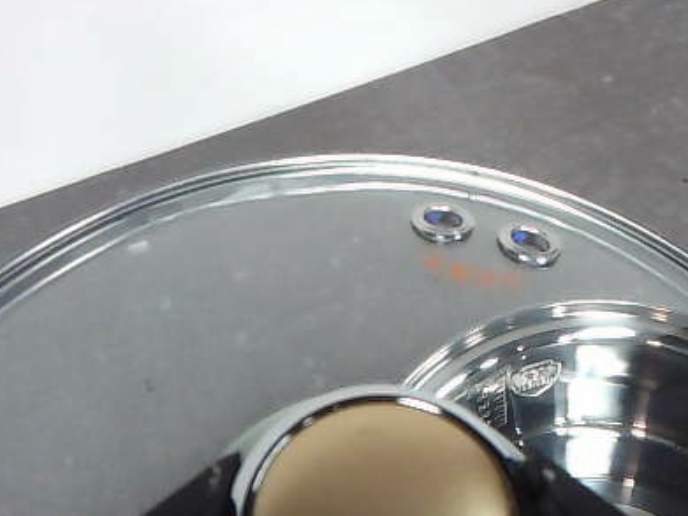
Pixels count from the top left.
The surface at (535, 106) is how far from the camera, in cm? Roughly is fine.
Somewhere near 78cm.

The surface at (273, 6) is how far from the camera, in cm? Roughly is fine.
Somewhere near 75cm.

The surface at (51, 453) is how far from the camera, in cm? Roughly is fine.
Somewhere near 16cm.

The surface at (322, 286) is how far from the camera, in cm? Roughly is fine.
Somewhere near 18cm.

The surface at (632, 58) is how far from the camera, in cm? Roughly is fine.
Somewhere near 81cm.

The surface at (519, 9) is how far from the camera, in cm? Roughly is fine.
Somewhere near 82cm.

